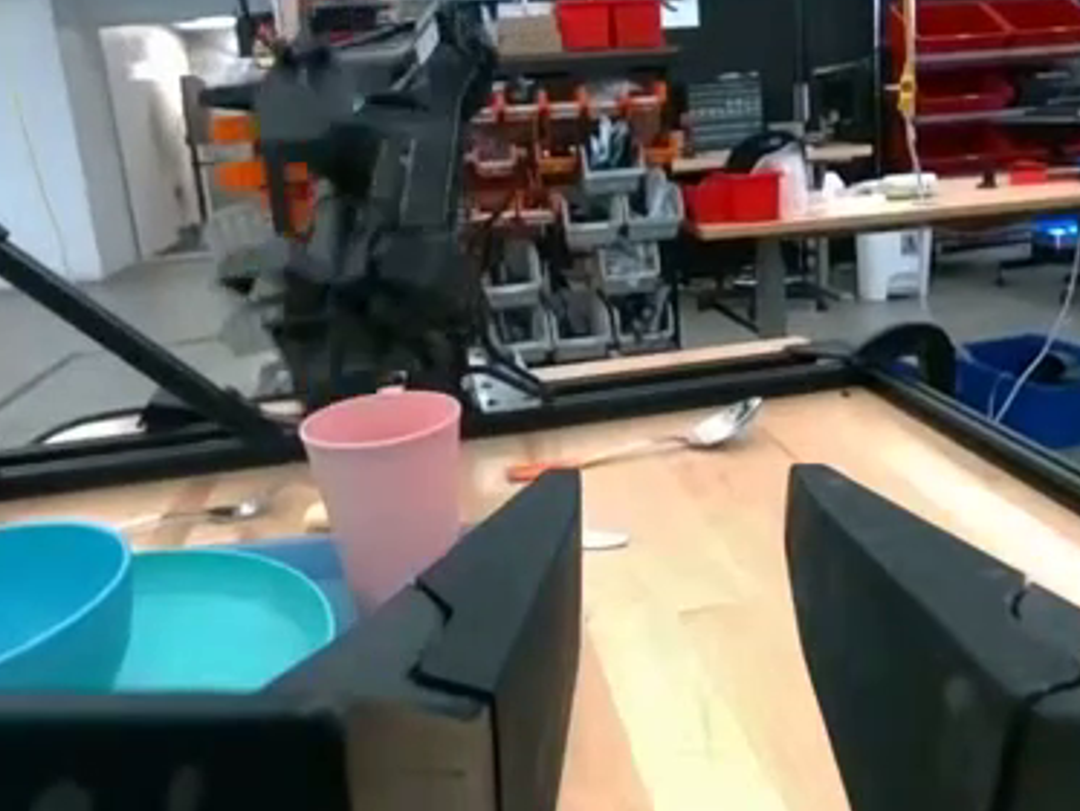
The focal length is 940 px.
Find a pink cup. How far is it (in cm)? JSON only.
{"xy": [383, 447], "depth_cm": 44.9}
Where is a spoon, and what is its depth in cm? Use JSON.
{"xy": [731, 421], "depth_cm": 72.0}
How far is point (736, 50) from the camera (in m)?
4.155
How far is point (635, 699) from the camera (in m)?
0.411
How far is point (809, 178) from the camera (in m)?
2.553
